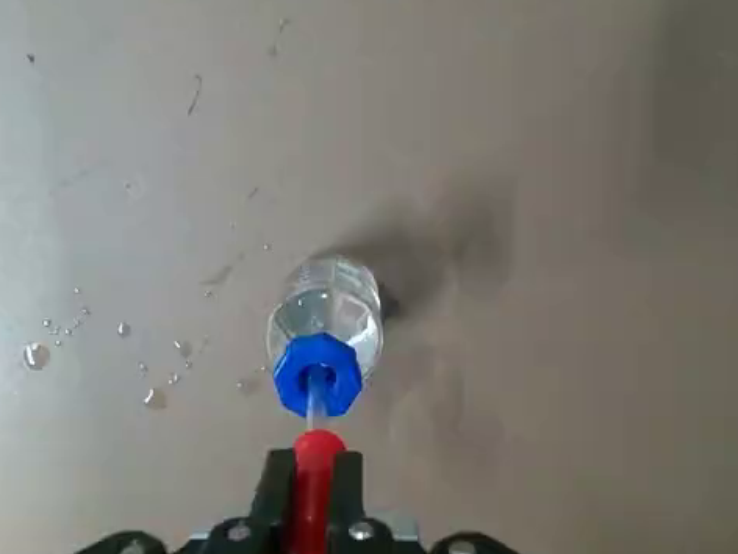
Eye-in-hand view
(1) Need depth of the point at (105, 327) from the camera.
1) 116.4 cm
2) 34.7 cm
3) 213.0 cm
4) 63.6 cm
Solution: 2) 34.7 cm
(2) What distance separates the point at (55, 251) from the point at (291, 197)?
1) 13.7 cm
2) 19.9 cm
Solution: 1) 13.7 cm
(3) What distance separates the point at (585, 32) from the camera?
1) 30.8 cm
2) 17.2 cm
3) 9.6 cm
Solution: 1) 30.8 cm
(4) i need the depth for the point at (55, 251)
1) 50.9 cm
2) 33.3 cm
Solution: 2) 33.3 cm
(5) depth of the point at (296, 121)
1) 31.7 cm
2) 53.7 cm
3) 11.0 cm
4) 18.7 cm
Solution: 1) 31.7 cm
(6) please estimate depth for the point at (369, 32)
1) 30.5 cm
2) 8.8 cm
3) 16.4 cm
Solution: 1) 30.5 cm
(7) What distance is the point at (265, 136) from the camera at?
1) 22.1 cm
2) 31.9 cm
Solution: 2) 31.9 cm
